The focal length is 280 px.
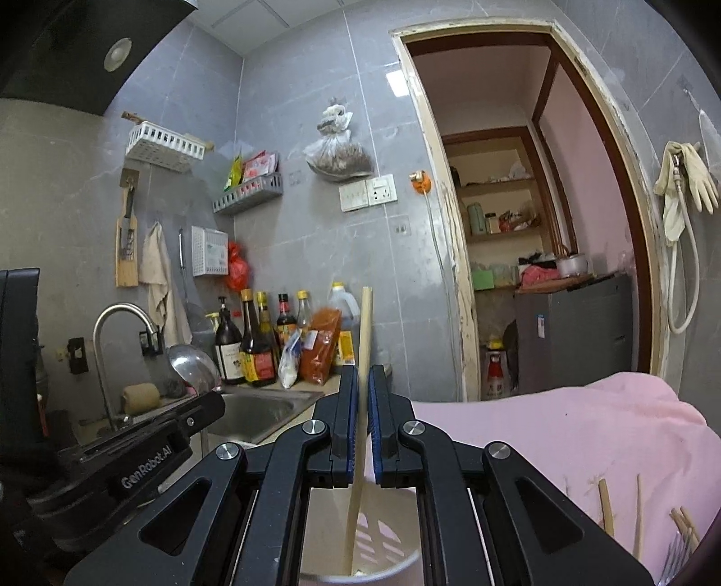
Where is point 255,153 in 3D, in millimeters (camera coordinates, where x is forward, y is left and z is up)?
(921, 400, 574)

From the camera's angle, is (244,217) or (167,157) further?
(244,217)

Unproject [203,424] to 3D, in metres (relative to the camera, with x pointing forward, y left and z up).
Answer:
(0.135, 0.092, -0.073)

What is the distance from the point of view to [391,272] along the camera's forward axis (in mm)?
764

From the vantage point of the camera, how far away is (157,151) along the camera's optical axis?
21.58 inches

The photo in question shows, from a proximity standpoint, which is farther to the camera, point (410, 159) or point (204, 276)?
point (204, 276)

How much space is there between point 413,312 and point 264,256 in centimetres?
53.7

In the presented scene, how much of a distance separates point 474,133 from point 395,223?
1.618 meters

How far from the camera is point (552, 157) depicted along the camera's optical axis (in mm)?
1372

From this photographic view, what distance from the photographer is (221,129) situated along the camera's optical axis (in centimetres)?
88.2

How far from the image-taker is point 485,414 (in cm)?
35.4

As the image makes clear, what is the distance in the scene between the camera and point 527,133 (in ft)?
5.046

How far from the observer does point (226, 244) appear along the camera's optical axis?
0.832m

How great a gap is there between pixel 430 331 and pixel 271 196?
0.670 metres

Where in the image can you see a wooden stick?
(364,343)

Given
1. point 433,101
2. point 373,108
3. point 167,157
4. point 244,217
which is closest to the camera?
point 167,157

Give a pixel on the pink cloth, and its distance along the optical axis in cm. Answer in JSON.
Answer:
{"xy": [563, 433], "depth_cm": 24.1}

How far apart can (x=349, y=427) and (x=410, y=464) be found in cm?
2.4

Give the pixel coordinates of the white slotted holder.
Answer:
(383,546)

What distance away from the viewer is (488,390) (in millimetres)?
1500
